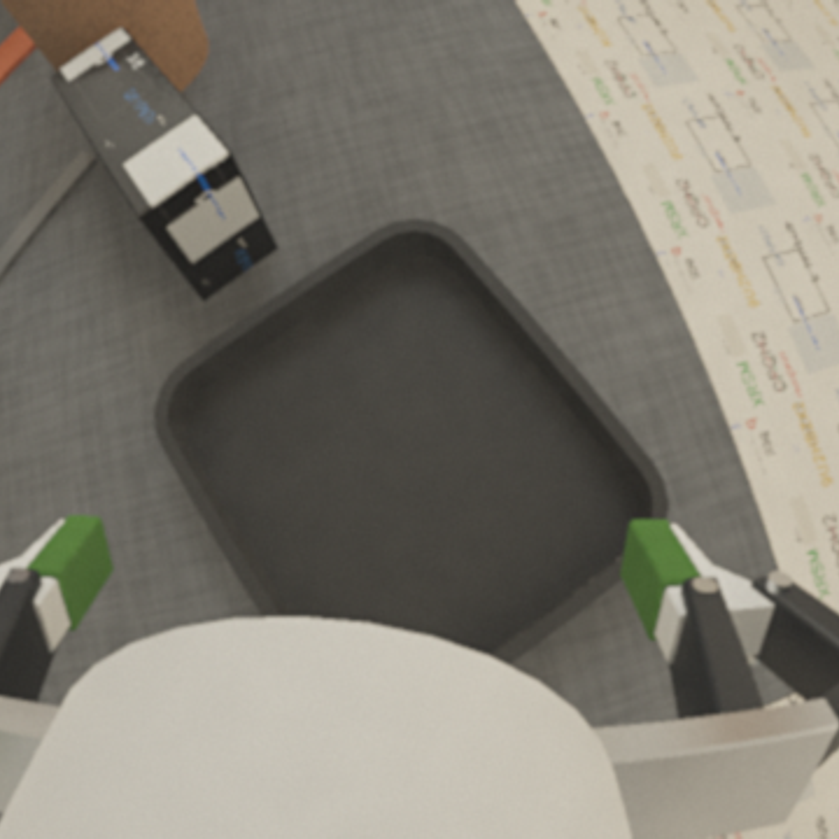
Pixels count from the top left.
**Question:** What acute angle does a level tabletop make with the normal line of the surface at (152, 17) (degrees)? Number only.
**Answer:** 3

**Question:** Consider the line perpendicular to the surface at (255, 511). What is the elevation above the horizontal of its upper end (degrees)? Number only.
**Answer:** 90

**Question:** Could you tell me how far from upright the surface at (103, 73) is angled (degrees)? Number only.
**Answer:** 90

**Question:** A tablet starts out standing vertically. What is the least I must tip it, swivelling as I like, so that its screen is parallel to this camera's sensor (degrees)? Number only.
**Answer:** 72

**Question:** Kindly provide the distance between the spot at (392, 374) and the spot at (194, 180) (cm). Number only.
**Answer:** 10

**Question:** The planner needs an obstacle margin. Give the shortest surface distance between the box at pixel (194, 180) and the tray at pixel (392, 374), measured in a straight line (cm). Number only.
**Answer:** 3

